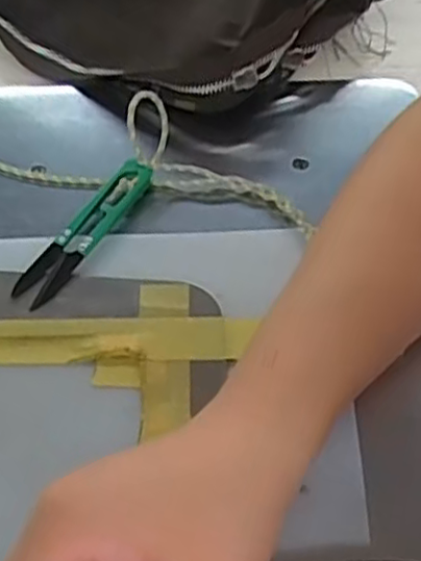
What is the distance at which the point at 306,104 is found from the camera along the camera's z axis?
466mm

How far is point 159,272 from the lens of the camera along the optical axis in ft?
1.207

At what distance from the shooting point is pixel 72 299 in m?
0.353

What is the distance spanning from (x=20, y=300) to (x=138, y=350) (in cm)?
6.8

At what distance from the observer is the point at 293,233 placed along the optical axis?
38.1 centimetres

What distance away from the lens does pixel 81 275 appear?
365 millimetres

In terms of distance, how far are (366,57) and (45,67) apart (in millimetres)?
207

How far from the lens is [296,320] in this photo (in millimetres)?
257

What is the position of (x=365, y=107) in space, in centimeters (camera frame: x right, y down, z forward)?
(9.3, -10.2, 46.4)

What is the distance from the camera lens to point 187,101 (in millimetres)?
435

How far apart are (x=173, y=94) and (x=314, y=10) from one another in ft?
0.299

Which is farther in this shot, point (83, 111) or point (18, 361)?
point (83, 111)

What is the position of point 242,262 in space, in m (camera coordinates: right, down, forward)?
(0.016, -0.008, 0.377)

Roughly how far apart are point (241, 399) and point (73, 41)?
34.2 centimetres

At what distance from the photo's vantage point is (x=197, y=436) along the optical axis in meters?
0.228

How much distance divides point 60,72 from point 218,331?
0.740 feet

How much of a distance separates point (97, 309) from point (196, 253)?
0.063 m

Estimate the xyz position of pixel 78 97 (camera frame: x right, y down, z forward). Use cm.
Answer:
(-8.2, -11.0, 45.4)

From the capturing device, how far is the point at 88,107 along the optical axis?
0.451m
